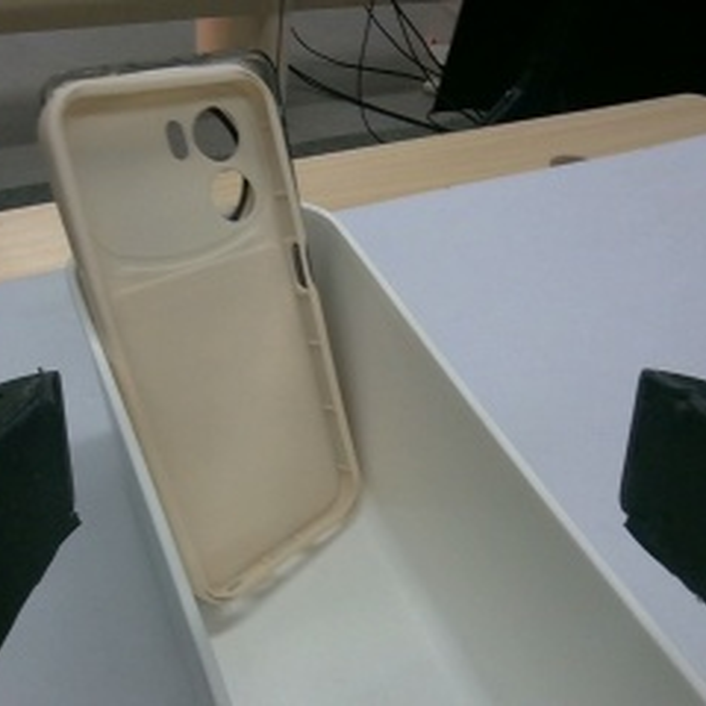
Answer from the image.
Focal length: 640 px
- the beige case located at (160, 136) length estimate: 17.2 centimetres
